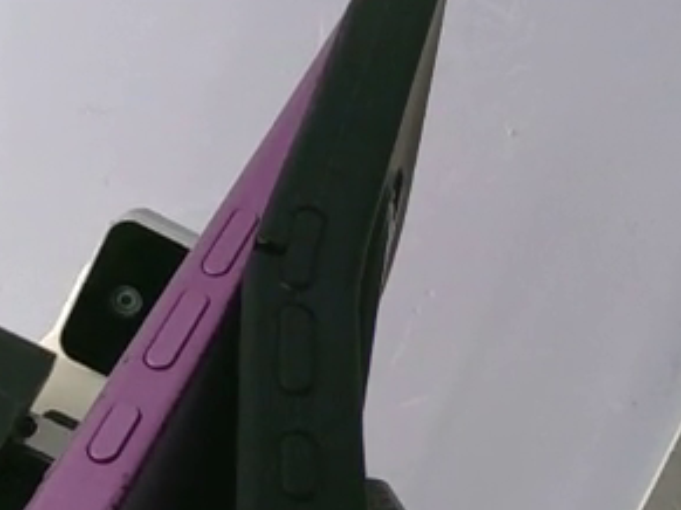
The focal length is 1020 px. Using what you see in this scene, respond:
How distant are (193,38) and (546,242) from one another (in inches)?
10.43

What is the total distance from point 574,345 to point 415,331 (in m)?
0.113

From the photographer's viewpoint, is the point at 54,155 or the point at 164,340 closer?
the point at 164,340

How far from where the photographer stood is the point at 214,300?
11.6cm

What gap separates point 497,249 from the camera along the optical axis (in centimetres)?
68.7

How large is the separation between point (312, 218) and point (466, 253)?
0.580 meters

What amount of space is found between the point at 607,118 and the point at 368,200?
0.593m

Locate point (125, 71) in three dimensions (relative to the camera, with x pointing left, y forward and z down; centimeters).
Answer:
(13.3, 64.4, -11.2)

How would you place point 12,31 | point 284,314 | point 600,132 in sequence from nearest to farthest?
point 284,314 < point 12,31 < point 600,132

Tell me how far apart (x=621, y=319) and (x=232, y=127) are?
0.970ft

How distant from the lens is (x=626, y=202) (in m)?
0.689

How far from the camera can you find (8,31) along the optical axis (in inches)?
24.93

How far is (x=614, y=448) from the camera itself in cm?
72.2

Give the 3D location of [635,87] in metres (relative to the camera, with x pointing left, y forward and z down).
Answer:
(-0.191, 0.675, -0.107)

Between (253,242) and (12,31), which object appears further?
(12,31)

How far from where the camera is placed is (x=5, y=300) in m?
0.663

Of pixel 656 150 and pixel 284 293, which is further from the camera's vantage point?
pixel 656 150

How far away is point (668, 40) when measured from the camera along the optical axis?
0.671 m

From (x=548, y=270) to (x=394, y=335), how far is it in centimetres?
11.4

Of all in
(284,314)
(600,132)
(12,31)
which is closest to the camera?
(284,314)

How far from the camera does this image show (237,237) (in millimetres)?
122

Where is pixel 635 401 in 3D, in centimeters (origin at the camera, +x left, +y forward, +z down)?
(-21.1, 71.7, 10.5)

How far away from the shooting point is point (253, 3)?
0.643 metres
